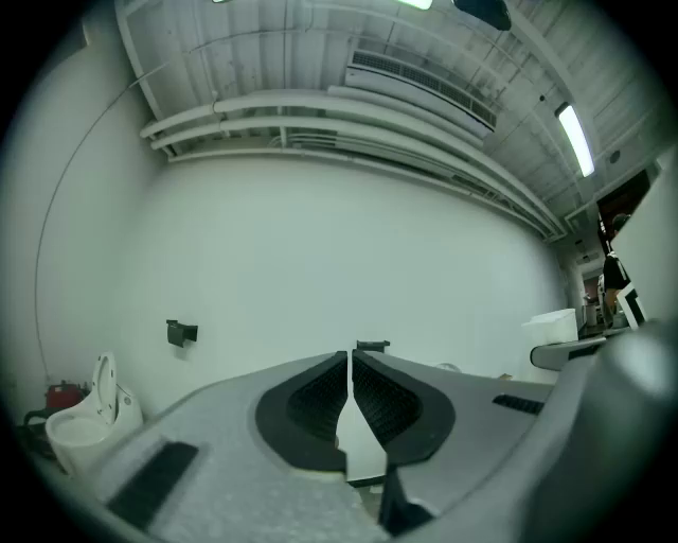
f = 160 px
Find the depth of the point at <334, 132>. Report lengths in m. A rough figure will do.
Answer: 1.10 m from the camera.
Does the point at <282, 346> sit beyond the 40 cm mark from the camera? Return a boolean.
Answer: true
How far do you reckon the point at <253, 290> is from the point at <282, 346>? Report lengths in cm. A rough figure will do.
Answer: I get 36 cm.
